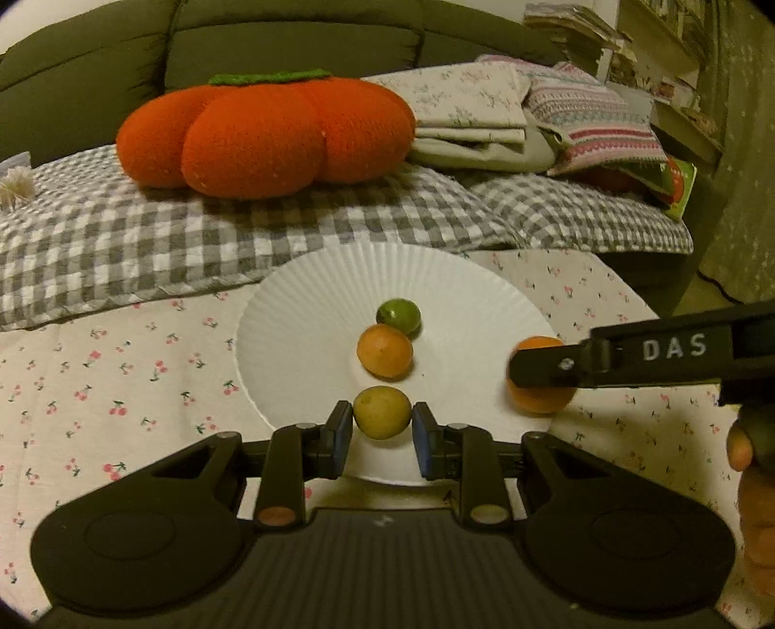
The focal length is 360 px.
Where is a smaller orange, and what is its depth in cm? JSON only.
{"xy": [386, 352], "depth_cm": 22.5}
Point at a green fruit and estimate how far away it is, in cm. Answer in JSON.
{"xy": [383, 409], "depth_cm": 15.2}
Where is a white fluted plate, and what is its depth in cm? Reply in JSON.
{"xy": [302, 324], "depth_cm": 24.5}
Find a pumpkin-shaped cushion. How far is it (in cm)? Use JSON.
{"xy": [256, 136], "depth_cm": 25.7}
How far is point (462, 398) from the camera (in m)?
0.226
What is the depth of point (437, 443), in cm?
11.0
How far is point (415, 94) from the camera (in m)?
0.537
